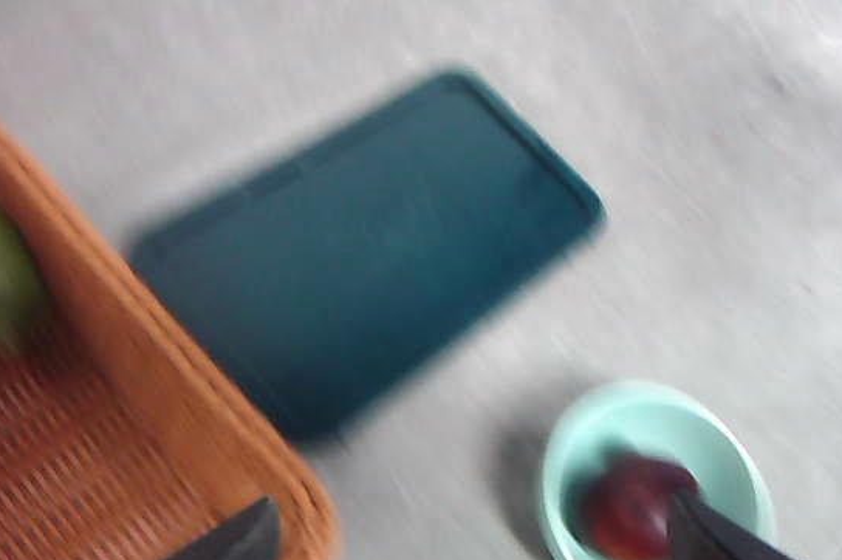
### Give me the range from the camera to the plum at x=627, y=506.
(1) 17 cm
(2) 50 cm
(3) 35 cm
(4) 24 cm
3

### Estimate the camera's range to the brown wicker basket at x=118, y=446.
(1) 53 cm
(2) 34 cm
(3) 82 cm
2

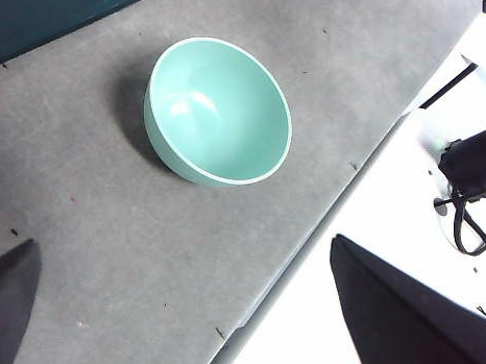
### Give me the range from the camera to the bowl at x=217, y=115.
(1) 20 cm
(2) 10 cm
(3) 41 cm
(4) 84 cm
3

